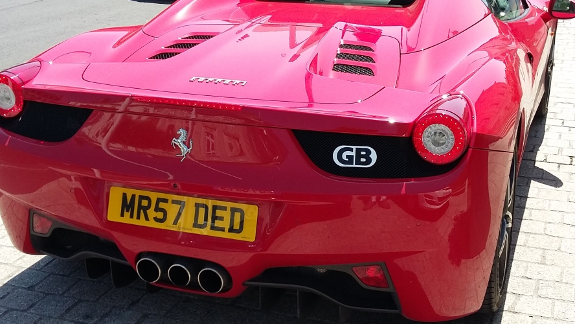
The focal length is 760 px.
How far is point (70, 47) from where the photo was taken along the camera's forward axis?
11.1 ft

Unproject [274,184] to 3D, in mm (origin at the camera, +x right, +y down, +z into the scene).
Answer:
(-43, 76, 2601)

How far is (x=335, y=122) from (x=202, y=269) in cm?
75

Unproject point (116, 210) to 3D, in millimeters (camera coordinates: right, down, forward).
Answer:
(-629, 180, 2825)

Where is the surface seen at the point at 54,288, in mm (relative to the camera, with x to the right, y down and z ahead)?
(-1107, 600, 3645)

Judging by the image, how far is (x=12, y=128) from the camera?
305 centimetres

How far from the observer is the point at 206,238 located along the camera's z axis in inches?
107

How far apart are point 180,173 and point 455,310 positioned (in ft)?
3.66

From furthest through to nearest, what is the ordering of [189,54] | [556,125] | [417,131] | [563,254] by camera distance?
1. [556,125]
2. [563,254]
3. [189,54]
4. [417,131]

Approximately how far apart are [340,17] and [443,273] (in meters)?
1.42

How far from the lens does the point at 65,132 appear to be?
9.53 ft

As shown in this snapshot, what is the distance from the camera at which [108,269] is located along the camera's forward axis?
10.6 feet

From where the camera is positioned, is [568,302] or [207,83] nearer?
[207,83]

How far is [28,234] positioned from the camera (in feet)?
10.3

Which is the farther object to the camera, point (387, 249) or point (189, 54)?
point (189, 54)

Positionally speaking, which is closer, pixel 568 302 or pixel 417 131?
pixel 417 131

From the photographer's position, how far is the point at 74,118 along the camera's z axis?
2887 mm

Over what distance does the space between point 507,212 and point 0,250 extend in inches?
102

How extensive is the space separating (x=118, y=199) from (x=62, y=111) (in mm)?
417

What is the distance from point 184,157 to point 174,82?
294 mm

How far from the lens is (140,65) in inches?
118

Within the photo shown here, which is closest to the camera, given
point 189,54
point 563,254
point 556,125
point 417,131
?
point 417,131

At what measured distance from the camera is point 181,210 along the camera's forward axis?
2736 mm
